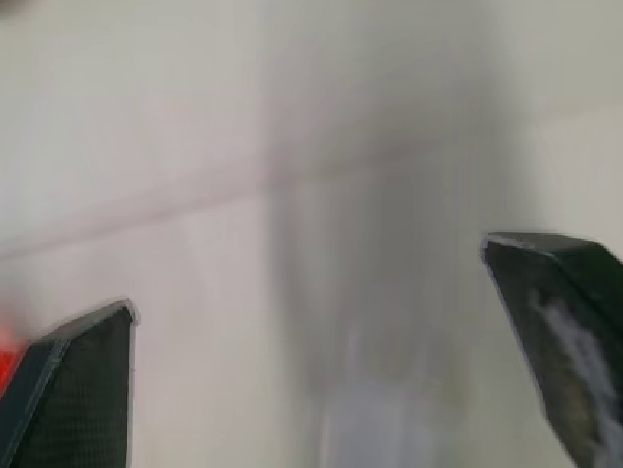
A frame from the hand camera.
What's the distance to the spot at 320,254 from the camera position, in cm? 21.0 cm
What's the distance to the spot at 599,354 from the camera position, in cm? 7.1 cm
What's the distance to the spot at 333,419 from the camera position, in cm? 18.9 cm
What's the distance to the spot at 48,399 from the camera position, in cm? 6.5 cm
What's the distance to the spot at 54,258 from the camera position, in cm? 27.1 cm
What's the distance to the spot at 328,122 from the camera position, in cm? 22.4 cm
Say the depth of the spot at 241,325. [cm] 21.6 cm
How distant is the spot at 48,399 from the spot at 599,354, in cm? 6.6 cm
